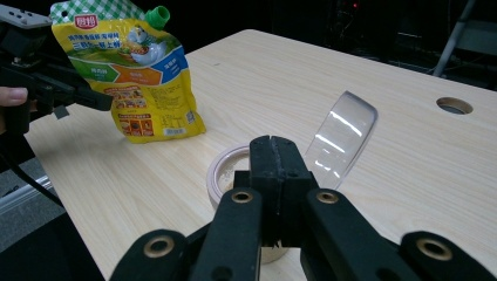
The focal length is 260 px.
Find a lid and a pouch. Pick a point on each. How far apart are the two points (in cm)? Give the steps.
Lid: at (342, 141), depth: about 12.4 cm
Pouch: at (137, 88), depth: about 34.4 cm
Offset across the image: about 20.8 cm
Depth offset = 34.4 - 12.4 = 22.0 cm
Total distance = sqrt(offset across the image^2 + depth offset^2) = sqrt(20.8^2 + 22.0^2) = 30.3 cm
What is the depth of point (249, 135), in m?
0.397
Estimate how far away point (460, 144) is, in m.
0.353
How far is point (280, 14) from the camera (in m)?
1.670
